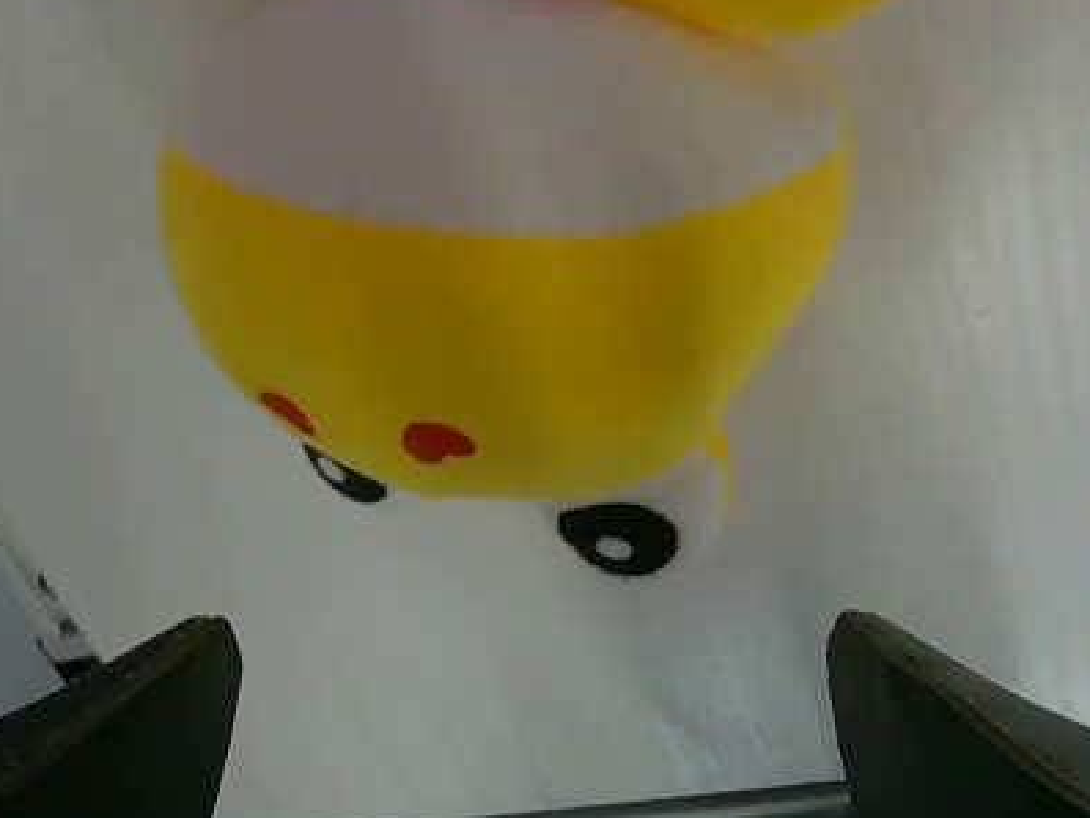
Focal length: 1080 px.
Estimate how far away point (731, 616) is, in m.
0.273
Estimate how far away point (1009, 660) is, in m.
0.260
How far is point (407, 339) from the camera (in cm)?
15.8
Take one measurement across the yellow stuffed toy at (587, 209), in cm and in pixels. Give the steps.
Actual size ≈ 11.4 cm
Edge pixels: (160, 209), (844, 209)
Size in the image = 844 − 160 = 684 px
